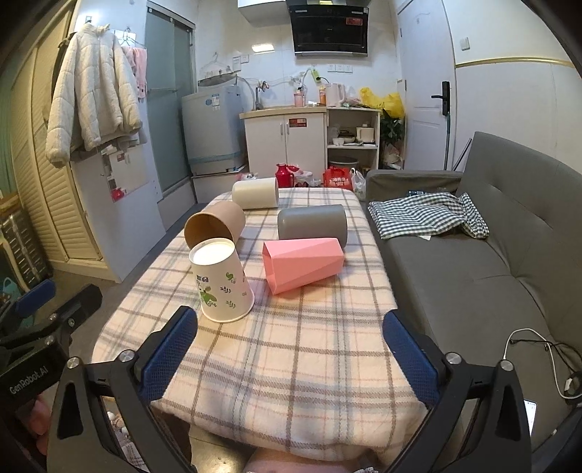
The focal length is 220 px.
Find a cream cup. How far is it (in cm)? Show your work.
Location: (255, 193)
Edge pixels: (254, 178), (256, 209)
Size in the image = √((256 − 254)² + (209 − 178)²) = 31 px
Actual size ≈ 7.2 cm
Distance from the camera = focal length × actual size / size in the image = 220 × 7.2 / 31 = 51.1 cm
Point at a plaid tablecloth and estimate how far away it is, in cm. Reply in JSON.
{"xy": [302, 349], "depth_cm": 21.2}
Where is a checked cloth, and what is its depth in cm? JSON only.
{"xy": [429, 215], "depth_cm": 78.9}
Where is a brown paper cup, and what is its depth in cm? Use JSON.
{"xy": [215, 227], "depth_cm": 41.5}
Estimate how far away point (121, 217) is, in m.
1.086
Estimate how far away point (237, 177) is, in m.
1.911
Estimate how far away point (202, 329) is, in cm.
23.8
